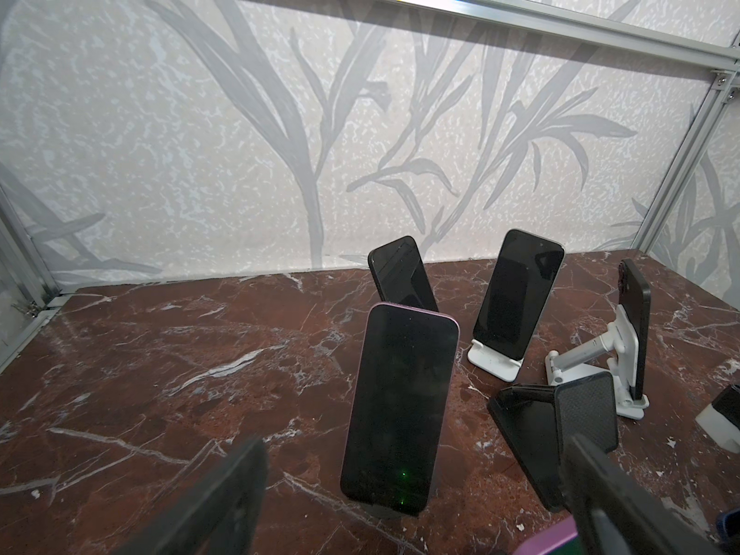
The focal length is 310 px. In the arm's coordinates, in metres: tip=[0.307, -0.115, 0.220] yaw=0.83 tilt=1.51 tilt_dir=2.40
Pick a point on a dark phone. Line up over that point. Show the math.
Dark phone: pixel (394, 261)
Going straight down, the gripper lands: below the image
Error right in the image ≈ -0.015 m
Error up in the image ≈ 0.236 m
Image right, in the arm's axes = (cos(yaw), sin(yaw)) = (cos(0.83), sin(0.83)) = (0.675, 0.738)
Image up, in the arm's axes = (-sin(yaw), cos(yaw)) = (-0.738, 0.675)
Move = error right · image right + error up · image up = -0.015 · (0.675, 0.738) + 0.236 · (-0.738, 0.675) = (-0.184, 0.148) m
Goal = tip + move = (0.307, -0.115) + (-0.184, 0.148) = (0.123, 0.033) m
Length of the move = √((-0.184)² + 0.148²) = 0.236 m
Lined up before moving (within 0.02 m)? 0.236 ≥ 0.02, so no
